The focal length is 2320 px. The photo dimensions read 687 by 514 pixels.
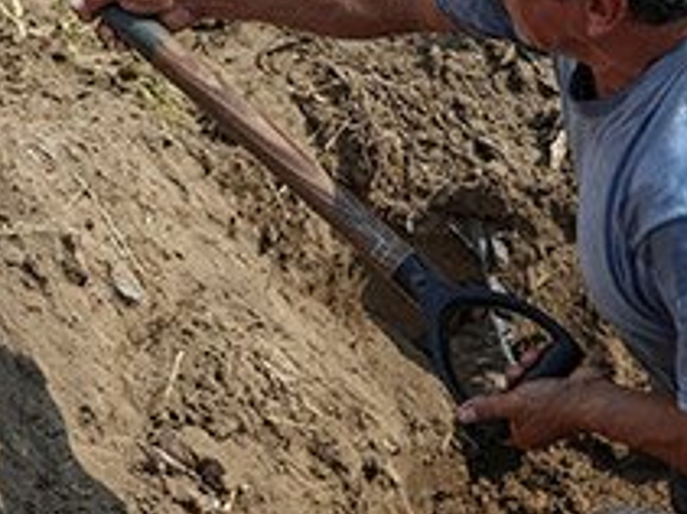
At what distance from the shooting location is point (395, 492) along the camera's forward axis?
181 inches

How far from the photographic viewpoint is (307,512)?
14.4ft

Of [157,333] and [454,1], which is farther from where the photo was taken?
[157,333]

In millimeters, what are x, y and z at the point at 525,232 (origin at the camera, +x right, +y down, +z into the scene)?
(381, -50, 4922)

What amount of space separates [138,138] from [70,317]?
516 mm

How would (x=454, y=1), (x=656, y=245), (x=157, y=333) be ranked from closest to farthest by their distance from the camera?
1. (x=656, y=245)
2. (x=454, y=1)
3. (x=157, y=333)

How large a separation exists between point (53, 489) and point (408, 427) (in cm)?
95

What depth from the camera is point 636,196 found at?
3.00 m

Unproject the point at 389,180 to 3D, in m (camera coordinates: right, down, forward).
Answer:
(0.09, -0.16, 4.85)

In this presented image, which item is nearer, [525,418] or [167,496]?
[525,418]

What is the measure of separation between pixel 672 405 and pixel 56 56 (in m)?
1.85

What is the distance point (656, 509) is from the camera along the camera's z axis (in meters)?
4.71

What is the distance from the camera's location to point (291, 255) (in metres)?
4.77

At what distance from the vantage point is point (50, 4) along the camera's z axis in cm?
469

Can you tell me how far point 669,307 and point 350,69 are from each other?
6.34 ft

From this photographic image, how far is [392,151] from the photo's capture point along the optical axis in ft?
15.9

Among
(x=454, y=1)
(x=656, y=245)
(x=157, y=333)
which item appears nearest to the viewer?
(x=656, y=245)

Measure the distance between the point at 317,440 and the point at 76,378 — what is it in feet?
1.76

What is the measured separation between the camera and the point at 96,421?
4.17 m

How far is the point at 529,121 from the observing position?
5007 millimetres

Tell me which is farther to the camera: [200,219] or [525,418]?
[200,219]

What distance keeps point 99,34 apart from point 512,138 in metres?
0.91

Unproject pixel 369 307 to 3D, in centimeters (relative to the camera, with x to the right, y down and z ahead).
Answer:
(5, 11, 488)
